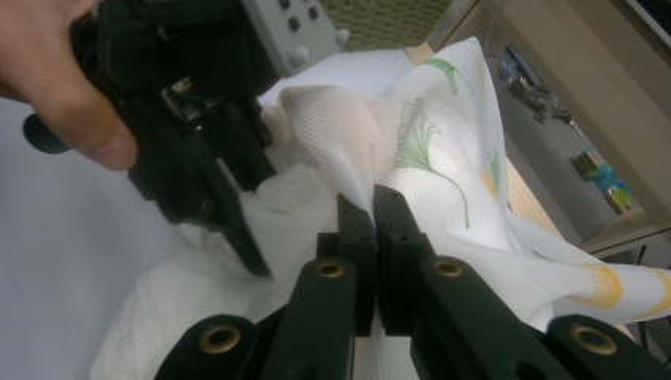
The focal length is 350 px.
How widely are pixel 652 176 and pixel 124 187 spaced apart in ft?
6.09

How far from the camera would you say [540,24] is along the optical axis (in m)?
1.52

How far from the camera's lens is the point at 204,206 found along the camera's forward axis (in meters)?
0.15

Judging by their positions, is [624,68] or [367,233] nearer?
[367,233]

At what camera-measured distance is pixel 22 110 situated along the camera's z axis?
249 mm

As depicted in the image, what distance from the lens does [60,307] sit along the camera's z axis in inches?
8.10

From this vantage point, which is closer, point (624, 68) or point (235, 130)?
point (235, 130)

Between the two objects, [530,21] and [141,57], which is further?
[530,21]

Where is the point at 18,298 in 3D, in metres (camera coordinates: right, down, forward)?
(-0.186, 0.064, 0.201)

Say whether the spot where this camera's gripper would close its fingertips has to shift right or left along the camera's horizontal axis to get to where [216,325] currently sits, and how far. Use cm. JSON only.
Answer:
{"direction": "left", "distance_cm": 2.9}

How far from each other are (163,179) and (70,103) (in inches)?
1.58

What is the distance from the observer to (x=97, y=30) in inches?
4.76

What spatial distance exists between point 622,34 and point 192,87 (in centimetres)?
172.1

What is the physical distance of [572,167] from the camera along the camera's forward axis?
2.19m

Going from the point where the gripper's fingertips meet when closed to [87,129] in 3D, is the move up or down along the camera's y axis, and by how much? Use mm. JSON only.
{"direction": "up", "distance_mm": 26}

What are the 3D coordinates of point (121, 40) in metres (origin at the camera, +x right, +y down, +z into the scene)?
(-0.070, -0.049, 0.111)

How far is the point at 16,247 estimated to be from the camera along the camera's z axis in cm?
21.1

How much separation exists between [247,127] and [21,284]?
167 mm

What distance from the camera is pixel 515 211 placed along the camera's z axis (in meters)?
0.43

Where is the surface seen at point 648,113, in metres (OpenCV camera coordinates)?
(1.218, -0.298, 1.329)

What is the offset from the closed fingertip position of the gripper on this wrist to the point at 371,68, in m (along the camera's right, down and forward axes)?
(0.037, -0.161, 0.326)

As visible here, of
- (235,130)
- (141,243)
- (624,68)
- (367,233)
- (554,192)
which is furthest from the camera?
(554,192)

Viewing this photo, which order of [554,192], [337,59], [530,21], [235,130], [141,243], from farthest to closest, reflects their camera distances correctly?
[554,192] → [530,21] → [337,59] → [141,243] → [235,130]

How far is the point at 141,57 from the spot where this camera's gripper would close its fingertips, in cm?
9.1

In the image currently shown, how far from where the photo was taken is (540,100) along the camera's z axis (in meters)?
2.20

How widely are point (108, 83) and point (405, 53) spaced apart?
443 millimetres

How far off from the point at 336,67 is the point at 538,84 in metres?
2.22
